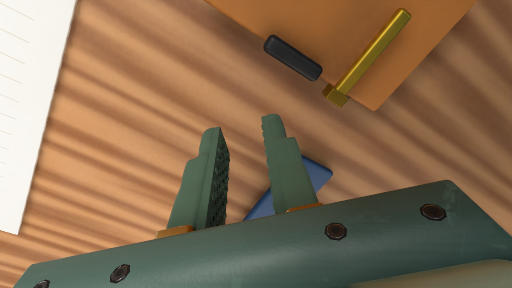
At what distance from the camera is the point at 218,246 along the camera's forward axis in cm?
6.2

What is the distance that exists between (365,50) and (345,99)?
0.085 feet

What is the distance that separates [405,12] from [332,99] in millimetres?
51

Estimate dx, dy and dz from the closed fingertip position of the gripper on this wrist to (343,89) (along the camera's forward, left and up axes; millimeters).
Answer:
(-11, -53, 25)

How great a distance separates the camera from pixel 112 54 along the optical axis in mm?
179

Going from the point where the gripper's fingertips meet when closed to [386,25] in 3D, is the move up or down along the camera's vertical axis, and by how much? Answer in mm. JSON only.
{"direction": "up", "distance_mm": 53}

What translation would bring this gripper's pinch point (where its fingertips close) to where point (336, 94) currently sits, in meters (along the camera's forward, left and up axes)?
(-0.011, -0.050, 0.022)

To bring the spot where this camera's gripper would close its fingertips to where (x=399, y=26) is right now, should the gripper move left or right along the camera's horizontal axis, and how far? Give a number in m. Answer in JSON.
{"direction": "right", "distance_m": 0.075}

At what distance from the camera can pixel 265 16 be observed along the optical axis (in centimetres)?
13.6

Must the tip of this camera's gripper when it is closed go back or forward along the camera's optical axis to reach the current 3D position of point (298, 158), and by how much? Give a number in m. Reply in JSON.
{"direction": "back", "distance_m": 0.047}

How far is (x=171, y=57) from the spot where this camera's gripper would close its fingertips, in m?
0.081

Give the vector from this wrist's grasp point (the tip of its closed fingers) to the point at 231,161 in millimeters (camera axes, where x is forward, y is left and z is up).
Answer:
(76, 15, -20)

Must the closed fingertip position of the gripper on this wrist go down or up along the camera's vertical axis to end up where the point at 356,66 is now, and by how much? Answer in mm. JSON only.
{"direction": "up", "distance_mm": 35}

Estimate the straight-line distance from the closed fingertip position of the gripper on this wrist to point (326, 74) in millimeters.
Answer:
59

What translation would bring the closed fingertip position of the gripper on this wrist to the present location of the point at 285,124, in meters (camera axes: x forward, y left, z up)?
(0.060, -0.030, 0.011)

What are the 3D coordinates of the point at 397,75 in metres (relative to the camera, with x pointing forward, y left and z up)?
(0.155, -0.083, 0.040)

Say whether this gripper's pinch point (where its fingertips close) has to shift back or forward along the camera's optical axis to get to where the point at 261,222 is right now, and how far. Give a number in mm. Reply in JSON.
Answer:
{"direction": "back", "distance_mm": 88}

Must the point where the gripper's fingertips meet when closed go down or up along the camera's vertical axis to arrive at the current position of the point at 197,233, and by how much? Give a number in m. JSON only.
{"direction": "down", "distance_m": 0.027}

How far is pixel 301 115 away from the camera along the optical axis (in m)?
0.209
